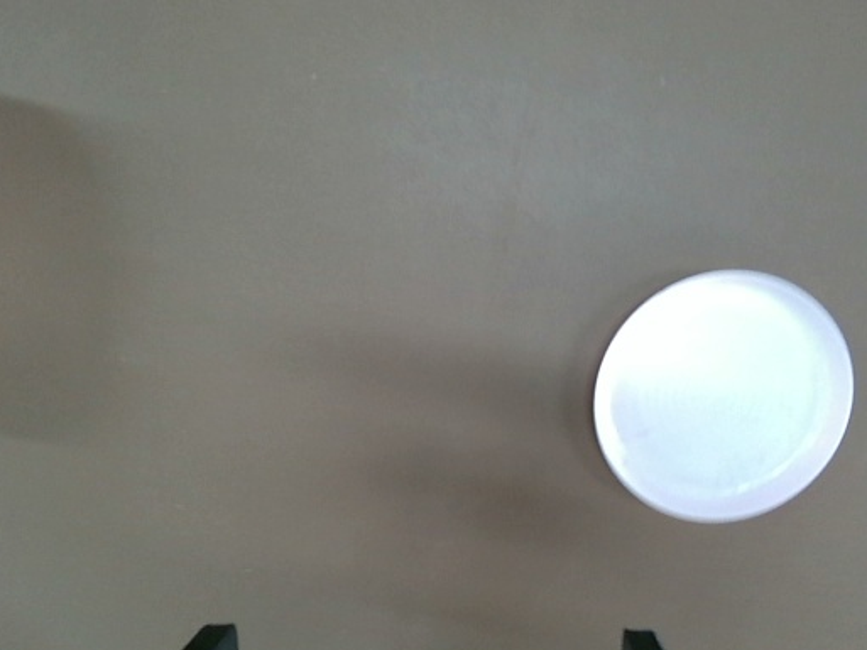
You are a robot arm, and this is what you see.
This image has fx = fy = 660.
Question: Hey, how wide's the white plate?
Answer: Around 187 mm across.

